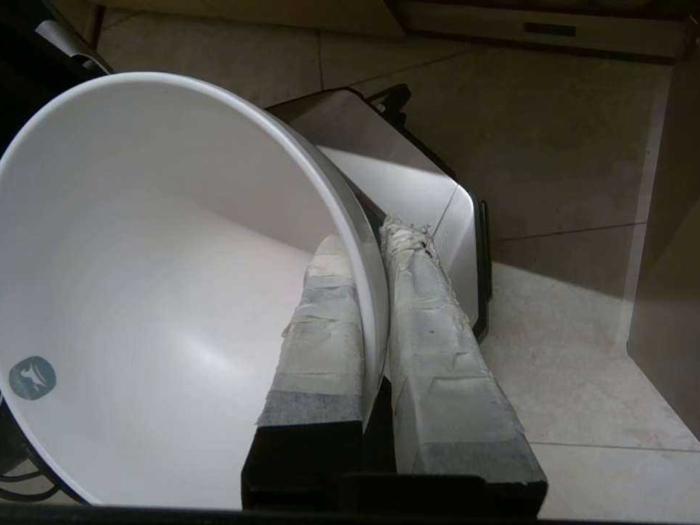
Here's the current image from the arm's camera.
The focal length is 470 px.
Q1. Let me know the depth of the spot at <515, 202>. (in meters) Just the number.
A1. 0.769

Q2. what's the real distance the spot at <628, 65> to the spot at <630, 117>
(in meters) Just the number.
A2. 0.079

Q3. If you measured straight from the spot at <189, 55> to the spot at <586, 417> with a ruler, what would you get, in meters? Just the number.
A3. 1.056

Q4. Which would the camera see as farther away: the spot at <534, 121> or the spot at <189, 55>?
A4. spot at <189, 55>

